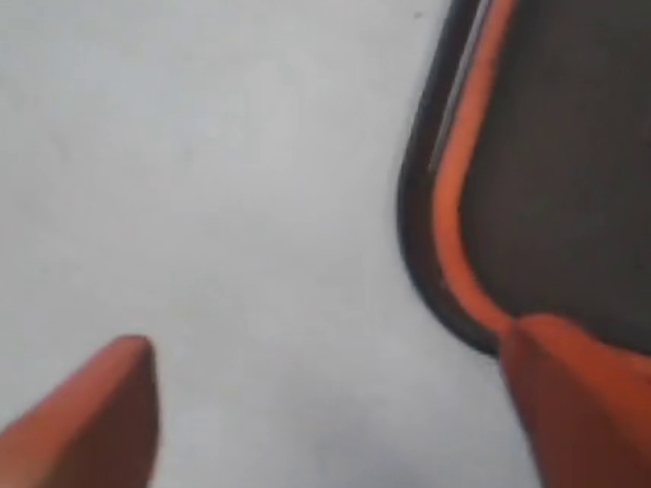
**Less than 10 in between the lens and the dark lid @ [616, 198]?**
Yes.

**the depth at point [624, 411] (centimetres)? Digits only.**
9.5

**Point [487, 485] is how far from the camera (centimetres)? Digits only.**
21.1

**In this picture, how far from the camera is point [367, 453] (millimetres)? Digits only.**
200

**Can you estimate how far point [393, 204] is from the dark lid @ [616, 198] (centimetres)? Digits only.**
6.2

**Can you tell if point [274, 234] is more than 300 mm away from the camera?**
No.

